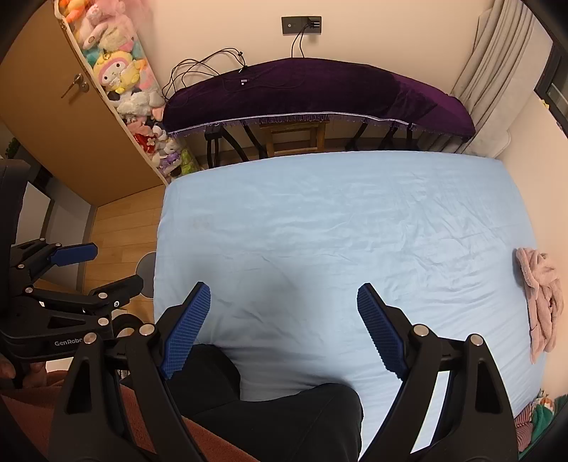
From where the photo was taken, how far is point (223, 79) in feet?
2.535

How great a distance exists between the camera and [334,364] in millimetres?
486

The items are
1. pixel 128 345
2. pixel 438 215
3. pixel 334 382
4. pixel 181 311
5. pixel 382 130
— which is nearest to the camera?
pixel 128 345

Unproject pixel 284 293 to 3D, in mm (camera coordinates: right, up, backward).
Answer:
(2, -173, -572)

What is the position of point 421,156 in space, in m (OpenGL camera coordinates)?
(0.560, 0.295, -0.723)

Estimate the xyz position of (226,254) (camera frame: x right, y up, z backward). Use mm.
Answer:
(-169, -74, -625)

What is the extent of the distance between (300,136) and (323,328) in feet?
3.742

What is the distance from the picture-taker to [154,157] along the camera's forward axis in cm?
93.8

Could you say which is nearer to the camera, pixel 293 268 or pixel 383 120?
pixel 293 268

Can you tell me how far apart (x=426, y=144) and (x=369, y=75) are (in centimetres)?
82.7

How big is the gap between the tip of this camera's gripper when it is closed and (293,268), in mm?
473

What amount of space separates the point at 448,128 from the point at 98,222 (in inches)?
96.66

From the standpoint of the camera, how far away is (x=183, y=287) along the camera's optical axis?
0.593m

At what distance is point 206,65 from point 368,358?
1281 mm

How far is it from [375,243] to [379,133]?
3.268 ft

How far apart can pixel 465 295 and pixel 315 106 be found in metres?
0.882

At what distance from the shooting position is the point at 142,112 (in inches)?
27.64

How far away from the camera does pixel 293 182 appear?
0.704 metres

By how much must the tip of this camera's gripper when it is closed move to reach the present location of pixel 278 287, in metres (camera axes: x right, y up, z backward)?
(-0.015, -0.121, -0.450)

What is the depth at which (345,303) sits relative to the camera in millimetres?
548

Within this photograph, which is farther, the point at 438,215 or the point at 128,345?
the point at 438,215

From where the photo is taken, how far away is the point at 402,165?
2.325 ft

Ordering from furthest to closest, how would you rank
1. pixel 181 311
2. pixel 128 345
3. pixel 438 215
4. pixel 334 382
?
1. pixel 438 215
2. pixel 334 382
3. pixel 181 311
4. pixel 128 345

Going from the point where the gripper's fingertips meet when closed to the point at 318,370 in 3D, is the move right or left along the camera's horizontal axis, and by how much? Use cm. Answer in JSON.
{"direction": "right", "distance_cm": 8.9}

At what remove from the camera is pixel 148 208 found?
51.87 inches

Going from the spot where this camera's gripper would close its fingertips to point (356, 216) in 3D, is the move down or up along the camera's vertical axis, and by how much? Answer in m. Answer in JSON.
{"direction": "up", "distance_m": 0.074}

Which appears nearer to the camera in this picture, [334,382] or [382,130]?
[334,382]
